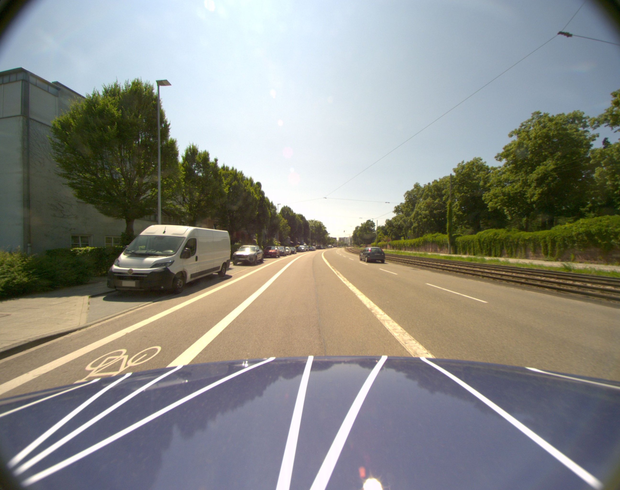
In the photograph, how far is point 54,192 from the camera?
12.9 meters

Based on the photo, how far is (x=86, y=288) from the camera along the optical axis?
8.24m

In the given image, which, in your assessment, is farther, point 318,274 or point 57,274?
point 318,274

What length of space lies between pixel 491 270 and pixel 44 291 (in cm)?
1961

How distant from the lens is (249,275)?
12.6m

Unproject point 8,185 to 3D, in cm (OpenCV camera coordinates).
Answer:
(-1647, -339, 1187)

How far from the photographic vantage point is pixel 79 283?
8.03 meters

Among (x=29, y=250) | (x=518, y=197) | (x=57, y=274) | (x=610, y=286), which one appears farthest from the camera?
(x=518, y=197)

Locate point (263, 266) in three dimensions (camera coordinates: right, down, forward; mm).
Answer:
(-3819, 1556, 17458)

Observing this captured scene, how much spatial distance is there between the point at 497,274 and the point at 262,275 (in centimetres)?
1282

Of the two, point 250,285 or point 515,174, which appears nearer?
point 250,285

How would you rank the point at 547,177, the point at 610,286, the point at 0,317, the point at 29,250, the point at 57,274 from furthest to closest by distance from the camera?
the point at 547,177
the point at 29,250
the point at 610,286
the point at 57,274
the point at 0,317

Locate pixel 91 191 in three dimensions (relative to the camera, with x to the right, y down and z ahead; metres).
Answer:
(-10.41, -2.62, 10.29)

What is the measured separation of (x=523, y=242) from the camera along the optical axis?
20.8 m

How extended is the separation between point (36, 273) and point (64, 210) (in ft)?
32.1

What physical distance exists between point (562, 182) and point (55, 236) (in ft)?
137

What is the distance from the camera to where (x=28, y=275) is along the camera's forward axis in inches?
261

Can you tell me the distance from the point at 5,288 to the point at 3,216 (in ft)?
34.9

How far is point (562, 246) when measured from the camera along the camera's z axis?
17383mm

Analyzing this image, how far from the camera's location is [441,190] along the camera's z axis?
45.7 meters

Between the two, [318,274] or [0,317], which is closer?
[0,317]

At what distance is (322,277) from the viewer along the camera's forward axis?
10152 mm

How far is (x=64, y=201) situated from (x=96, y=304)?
12.2m
